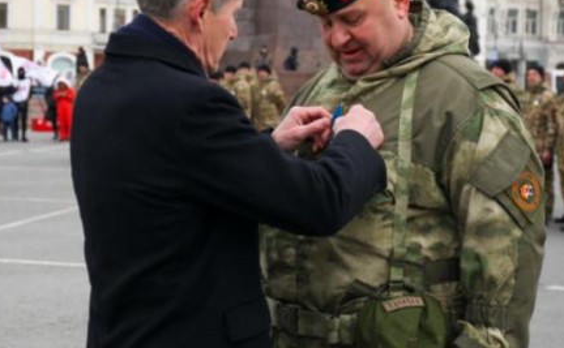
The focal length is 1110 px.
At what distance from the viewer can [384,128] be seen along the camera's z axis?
2868mm

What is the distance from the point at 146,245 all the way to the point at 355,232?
0.59 metres

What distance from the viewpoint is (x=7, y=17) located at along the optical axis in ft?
228

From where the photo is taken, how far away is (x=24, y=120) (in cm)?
2784

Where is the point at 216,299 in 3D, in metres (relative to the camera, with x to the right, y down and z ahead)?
(-0.15, 0.29, 2.54)

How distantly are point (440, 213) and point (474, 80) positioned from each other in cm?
35

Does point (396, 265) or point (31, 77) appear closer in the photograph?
point (396, 265)

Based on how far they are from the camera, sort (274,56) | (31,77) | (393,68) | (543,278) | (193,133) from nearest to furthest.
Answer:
(193,133) → (393,68) → (543,278) → (274,56) → (31,77)

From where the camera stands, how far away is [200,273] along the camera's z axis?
2515mm

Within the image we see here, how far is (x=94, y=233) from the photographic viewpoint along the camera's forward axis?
2612mm

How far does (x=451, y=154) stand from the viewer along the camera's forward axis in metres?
2.81

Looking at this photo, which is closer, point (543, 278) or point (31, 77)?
point (543, 278)

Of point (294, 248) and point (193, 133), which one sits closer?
point (193, 133)

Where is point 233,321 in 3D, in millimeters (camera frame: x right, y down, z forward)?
(-112, 337, 2552)

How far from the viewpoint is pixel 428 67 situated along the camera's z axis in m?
2.91

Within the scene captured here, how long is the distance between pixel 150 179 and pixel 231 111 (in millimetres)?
235

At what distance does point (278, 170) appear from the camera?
2459mm

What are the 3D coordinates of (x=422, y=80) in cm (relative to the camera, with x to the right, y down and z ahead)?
(36, -24, 289)

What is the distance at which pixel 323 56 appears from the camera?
894 inches

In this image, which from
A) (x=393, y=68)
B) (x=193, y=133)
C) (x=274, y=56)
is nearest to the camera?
(x=193, y=133)

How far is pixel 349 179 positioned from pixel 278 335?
2.15 ft

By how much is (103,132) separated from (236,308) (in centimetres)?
51

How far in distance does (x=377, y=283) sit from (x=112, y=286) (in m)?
0.68
